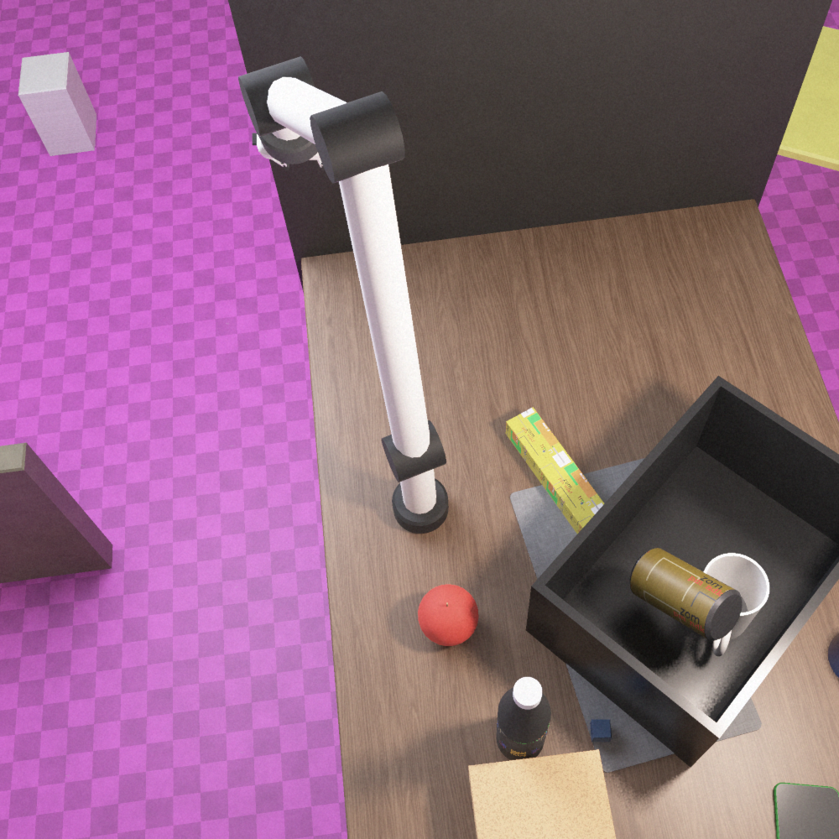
the box located at x=554, y=468 camera depth - 1.39 m
camera-to-can located at x=686, y=593 distance - 1.17 m
the can located at x=686, y=593 ↔ point x=398, y=176 distance - 0.74 m
the block located at x=601, y=730 camera range - 1.23 m
camera range to the bottle located at x=523, y=720 - 1.10 m
farther one between point x=398, y=176 and point x=403, y=479 - Point x=398, y=176
